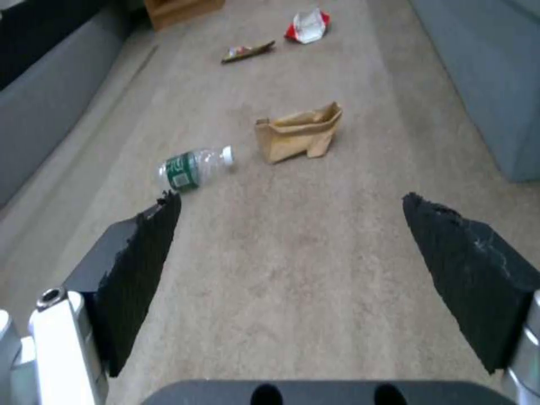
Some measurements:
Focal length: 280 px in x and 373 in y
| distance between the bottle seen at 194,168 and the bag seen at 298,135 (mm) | 238 |
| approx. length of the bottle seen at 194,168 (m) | 0.181 |
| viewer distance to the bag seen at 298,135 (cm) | 59.4 |
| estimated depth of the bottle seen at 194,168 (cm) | 61.6 |
